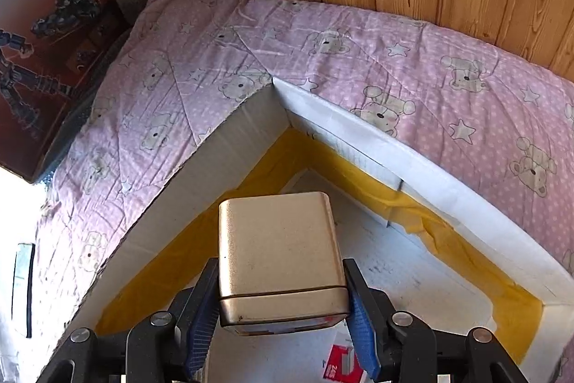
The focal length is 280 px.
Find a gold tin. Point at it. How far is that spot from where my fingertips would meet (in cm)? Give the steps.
Where the fingertips would meet: pixel (283, 269), depth ≈ 12.9 cm
Gold tin: pixel (281, 257), depth ≈ 9.9 cm
Forward = object depth − fingertip depth = 9.9 − 12.9 = -3.0 cm
Right of the fingertips ≈ -0.1 cm
Down from the fingertips ≈ -1.3 cm
Straight-line distance = √(forward² + right² + down²) = √((-3.0)² + (-0.1)² + (-1.3)²) = 3.3 cm
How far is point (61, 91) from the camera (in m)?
0.434
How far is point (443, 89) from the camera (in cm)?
25.8
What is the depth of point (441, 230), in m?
0.149
